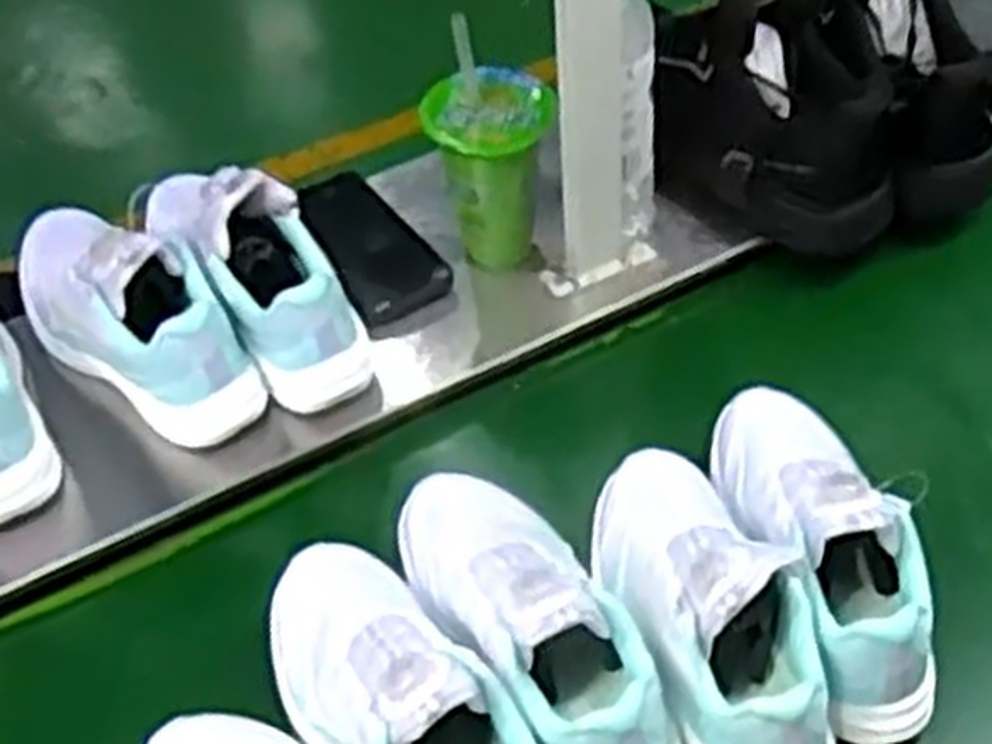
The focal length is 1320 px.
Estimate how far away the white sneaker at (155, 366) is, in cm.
91.5
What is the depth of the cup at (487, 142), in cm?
96.5
